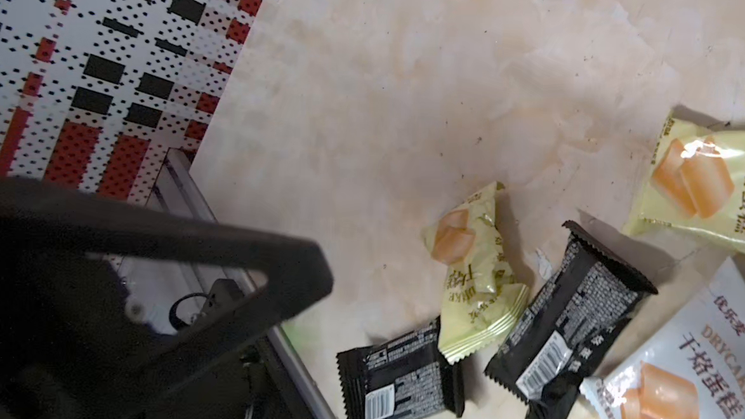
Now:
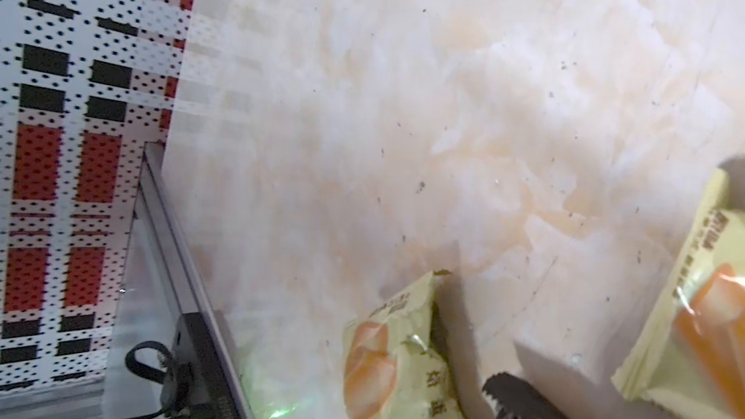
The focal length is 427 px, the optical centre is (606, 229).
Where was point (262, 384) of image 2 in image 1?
[311, 321]
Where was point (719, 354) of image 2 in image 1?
[676, 184]
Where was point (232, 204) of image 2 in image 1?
[283, 182]
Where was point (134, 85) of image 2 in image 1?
[172, 97]
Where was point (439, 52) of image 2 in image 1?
[496, 56]
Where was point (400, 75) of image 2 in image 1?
[463, 72]
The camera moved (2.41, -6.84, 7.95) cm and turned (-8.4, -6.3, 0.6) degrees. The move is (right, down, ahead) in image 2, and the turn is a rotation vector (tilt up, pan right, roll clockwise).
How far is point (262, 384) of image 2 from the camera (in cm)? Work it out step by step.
In image 1: (311, 321)
Lens distortion: small, but non-square pixels can throw off triangulation
Depth ≈ 24.5 cm
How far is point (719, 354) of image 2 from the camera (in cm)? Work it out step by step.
In image 1: (676, 184)
Lens distortion: small, but non-square pixels can throw off triangulation
Depth ≈ 8.5 cm
